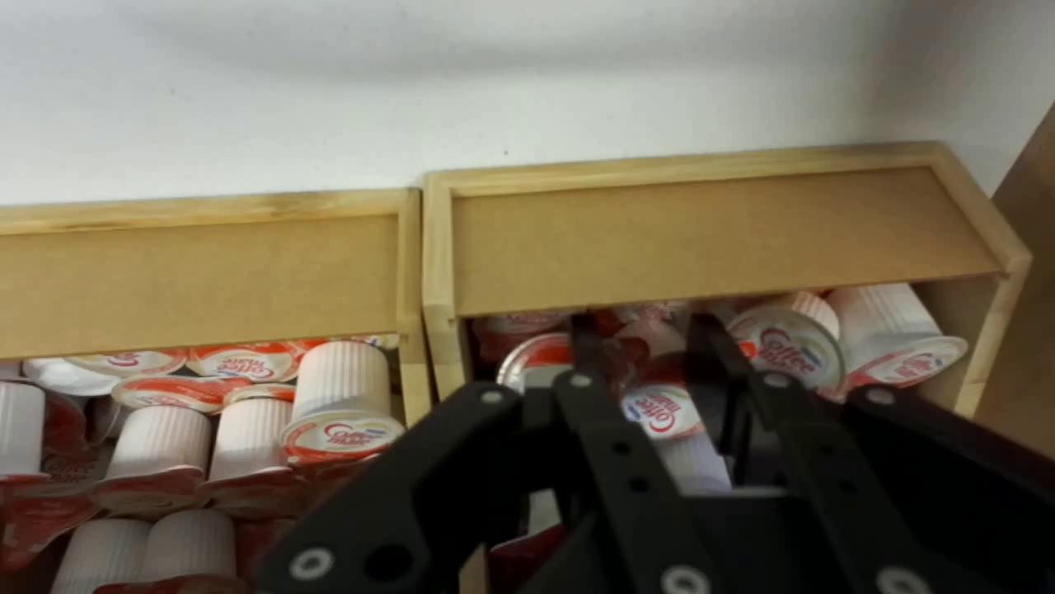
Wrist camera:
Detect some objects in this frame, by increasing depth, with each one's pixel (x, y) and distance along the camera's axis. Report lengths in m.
wooden box: [601, 233]; 0.167 m
wooden box: [138, 275]; 0.168 m
white coffee creamer cup: [643, 340]; 0.169 m
white coffee creamer cup: [798, 334]; 0.174 m
white coffee creamer cup: [889, 337]; 0.177 m
white coffee creamer cup: [526, 322]; 0.179 m
white coffee creamer cup: [332, 374]; 0.180 m
white coffee creamer cup: [10, 370]; 0.181 m
white coffee creamer cup: [22, 406]; 0.183 m
white coffee creamer cup: [693, 461]; 0.186 m
white coffee creamer cup: [128, 364]; 0.186 m
white coffee creamer cup: [53, 374]; 0.187 m
white coffee creamer cup: [276, 362]; 0.195 m
white coffee creamer cup: [249, 431]; 0.200 m
white coffee creamer cup: [152, 440]; 0.200 m
white coffee creamer cup: [193, 542]; 0.204 m
white coffee creamer cup: [100, 552]; 0.205 m

